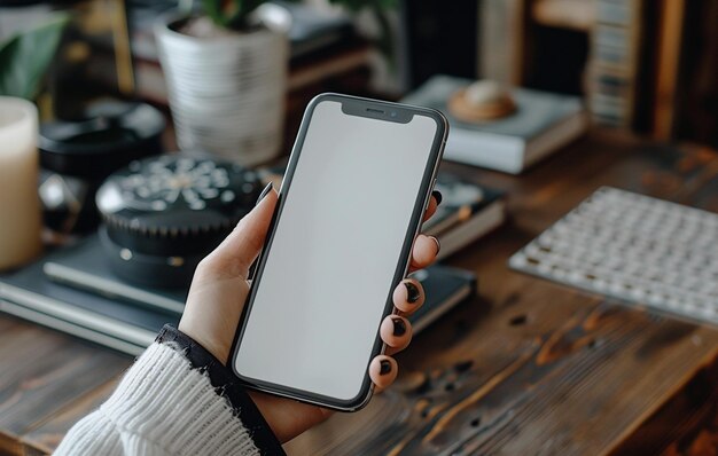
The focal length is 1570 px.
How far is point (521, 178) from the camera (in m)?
0.97
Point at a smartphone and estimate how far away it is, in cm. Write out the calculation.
Location: (337, 248)
Edges: (287, 396), (385, 103)
Size in the image = sqrt((385 - 287)^2 + (396 - 103)^2) = 309 px
Real size: about 14.2 cm
Distance = focal length * real size / size in the image = 1570 * 14.2 / 309 = 72.1 cm
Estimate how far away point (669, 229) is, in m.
0.87
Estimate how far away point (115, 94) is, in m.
1.00
